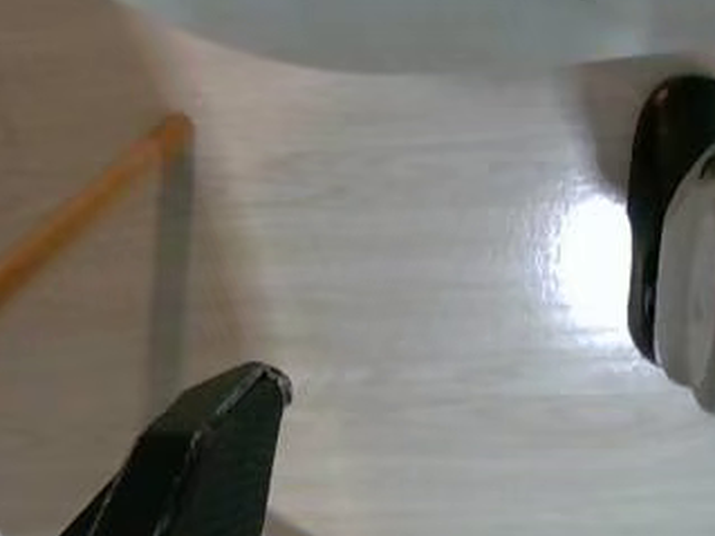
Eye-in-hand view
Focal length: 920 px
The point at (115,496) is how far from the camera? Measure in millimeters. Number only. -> 81
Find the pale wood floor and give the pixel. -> (444,440)
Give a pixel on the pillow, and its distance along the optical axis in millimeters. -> Pillow not visible
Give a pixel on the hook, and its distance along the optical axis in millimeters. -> No hook in this image
